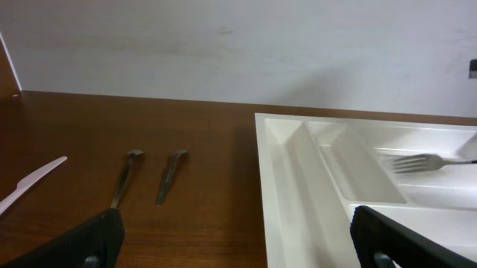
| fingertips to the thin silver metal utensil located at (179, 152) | 0.339 metres |
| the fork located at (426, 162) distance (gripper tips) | 0.394 metres |
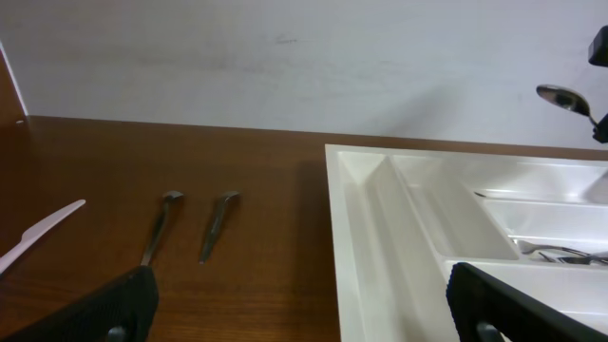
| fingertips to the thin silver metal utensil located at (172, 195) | 0.360 metres |
